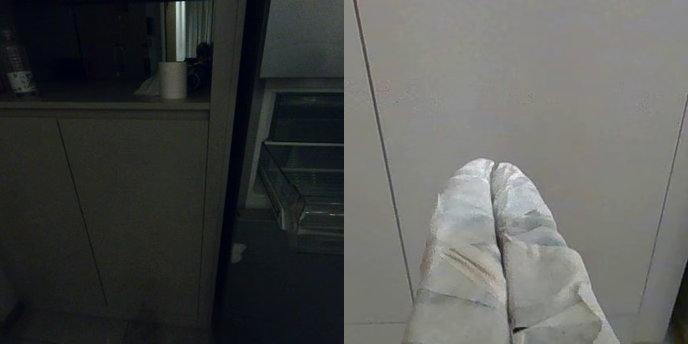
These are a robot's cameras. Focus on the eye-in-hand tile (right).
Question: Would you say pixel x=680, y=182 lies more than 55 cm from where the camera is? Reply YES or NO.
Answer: YES

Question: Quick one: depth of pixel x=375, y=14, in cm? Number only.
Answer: 78.7

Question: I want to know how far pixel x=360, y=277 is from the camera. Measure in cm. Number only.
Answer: 109.2

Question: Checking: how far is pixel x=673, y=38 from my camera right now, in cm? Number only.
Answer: 85.7

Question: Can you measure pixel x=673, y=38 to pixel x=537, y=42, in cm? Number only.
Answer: 20.6

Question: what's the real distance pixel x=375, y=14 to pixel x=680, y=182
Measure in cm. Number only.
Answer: 61.2

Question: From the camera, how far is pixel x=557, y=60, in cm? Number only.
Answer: 85.6

